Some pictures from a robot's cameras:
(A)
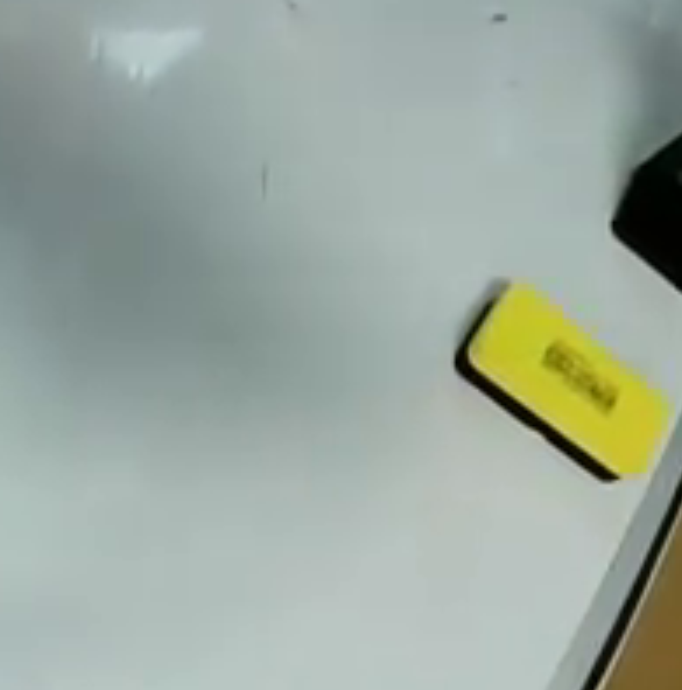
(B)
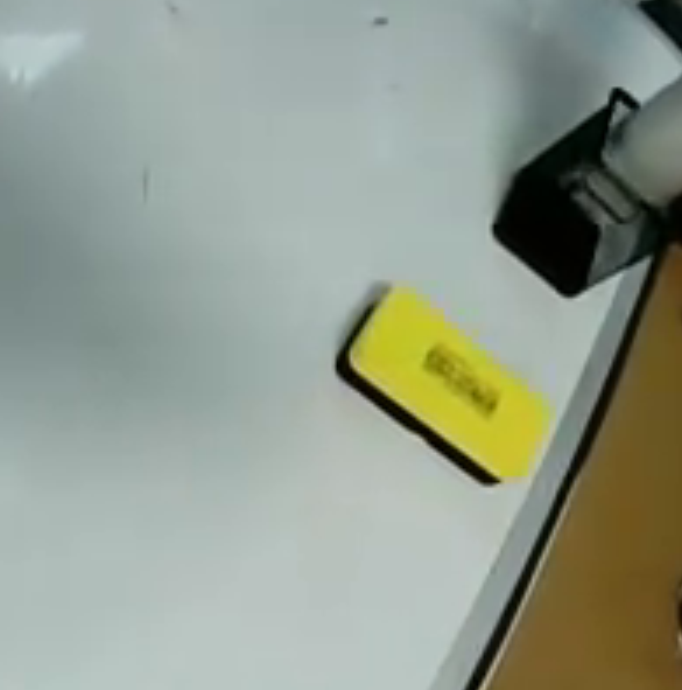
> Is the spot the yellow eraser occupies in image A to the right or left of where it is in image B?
right
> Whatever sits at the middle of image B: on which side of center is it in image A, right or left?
right
